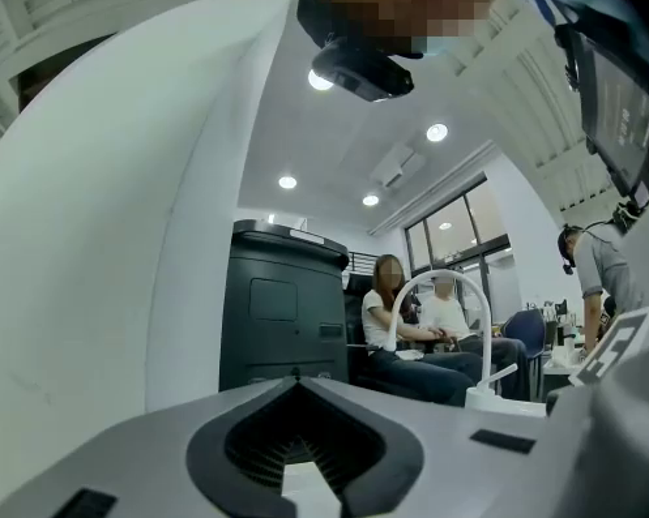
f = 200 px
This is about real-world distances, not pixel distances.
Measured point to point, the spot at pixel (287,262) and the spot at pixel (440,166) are 6.15 m apart.
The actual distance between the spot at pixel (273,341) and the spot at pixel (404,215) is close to 6.46 m.
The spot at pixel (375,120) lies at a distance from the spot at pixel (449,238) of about 3.66 m.
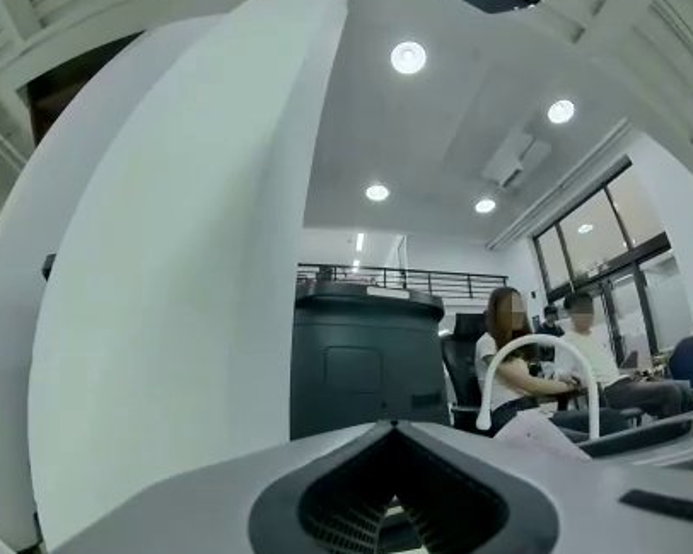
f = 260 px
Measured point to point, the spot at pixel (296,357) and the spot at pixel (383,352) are 0.23 m apart.
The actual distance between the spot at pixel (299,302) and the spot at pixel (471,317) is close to 1.15 m.
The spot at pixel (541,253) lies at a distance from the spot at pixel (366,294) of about 6.73 m.
